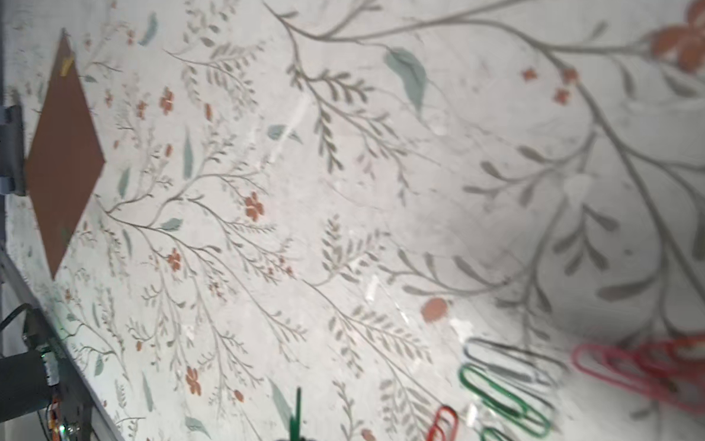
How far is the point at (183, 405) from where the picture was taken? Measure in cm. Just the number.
25.0
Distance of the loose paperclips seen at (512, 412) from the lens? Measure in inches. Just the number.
5.1
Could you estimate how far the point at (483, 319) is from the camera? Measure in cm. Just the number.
13.4
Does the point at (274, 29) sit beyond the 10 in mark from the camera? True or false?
False.
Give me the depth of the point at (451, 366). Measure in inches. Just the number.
5.5
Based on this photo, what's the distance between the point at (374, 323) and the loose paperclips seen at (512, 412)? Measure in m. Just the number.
0.053
